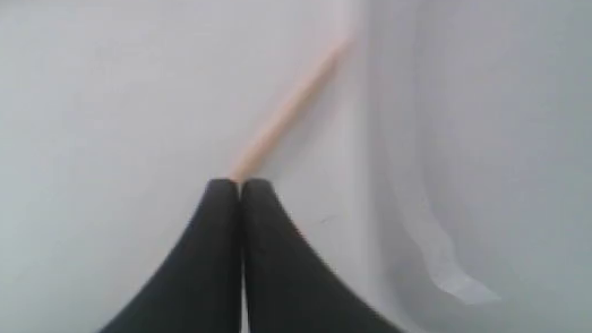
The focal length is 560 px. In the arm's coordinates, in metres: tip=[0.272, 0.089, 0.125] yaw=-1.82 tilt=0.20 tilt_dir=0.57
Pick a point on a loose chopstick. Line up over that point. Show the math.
Loose chopstick: at (292, 110)
Spot straight below the gripper: (267, 116)
Offset right in the image: about 0.011 m
Offset up in the image: about 0.003 m
Image right, in the arm's axes = (cos(yaw), sin(yaw)) = (cos(-1.82), sin(-1.82)) = (-0.247, -0.969)
Image up, in the arm's axes = (-sin(yaw), cos(yaw)) = (0.969, -0.247)
Move = offset right * image right + offset up * image up = 0.011 * (-0.247, -0.969) + 0.003 * (0.969, -0.247) = (0.000, -0.011) m
New position = tip + move = (0.272, 0.089) + (0.000, -0.011) = (0.272, 0.078) m
Distance to move = sqrt(0.000^2 + (-0.011)^2) = 0.011 m
Lined up before the move (within 0.02 m)? 0.011 < 0.02, so yes
